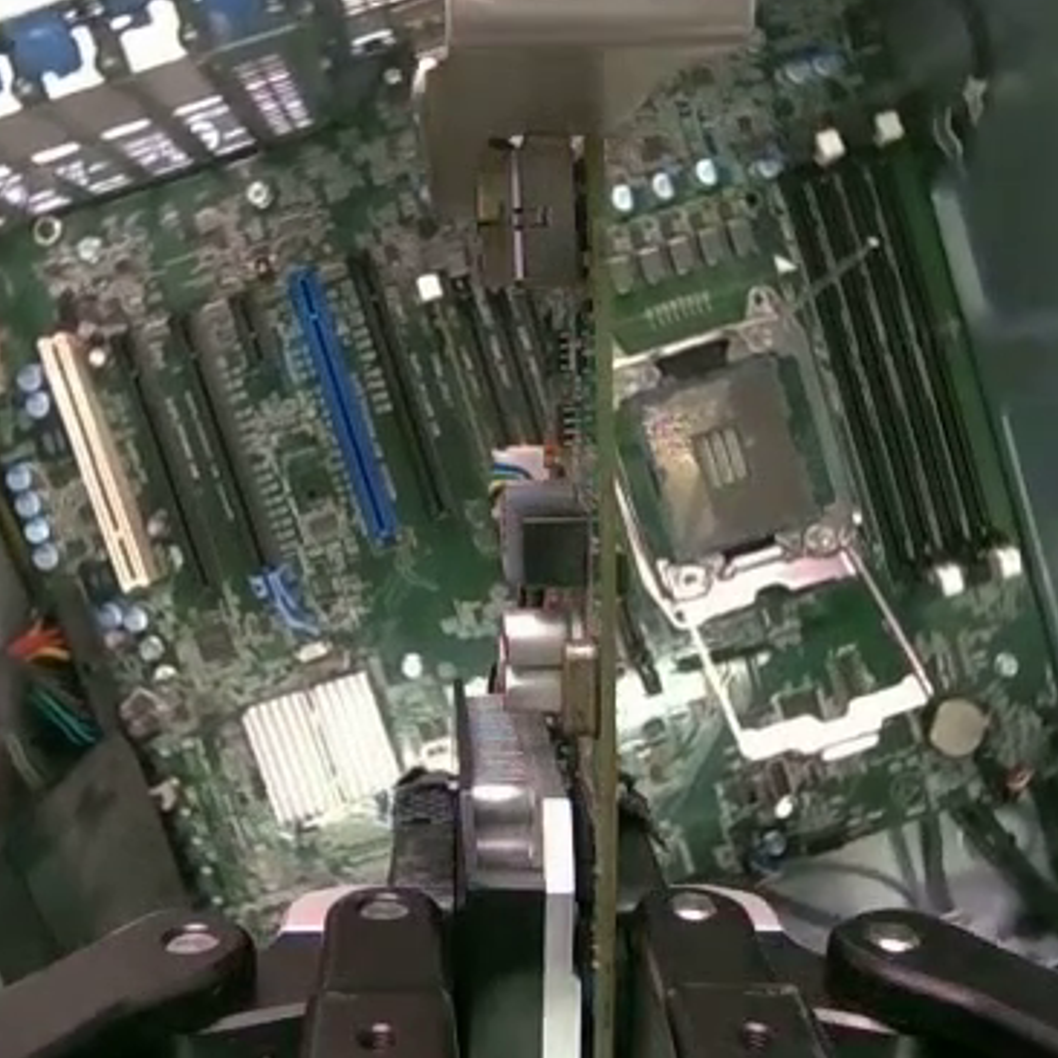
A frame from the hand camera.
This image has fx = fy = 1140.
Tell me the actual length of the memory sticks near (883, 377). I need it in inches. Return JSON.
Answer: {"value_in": 5.4}
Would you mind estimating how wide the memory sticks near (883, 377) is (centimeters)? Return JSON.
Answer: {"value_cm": 3.9}
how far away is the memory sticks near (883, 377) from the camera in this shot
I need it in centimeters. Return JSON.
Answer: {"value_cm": 38.0}
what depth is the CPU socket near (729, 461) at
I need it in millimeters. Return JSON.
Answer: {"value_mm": 382}
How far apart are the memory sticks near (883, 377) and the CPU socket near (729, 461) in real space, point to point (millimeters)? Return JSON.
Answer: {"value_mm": 58}
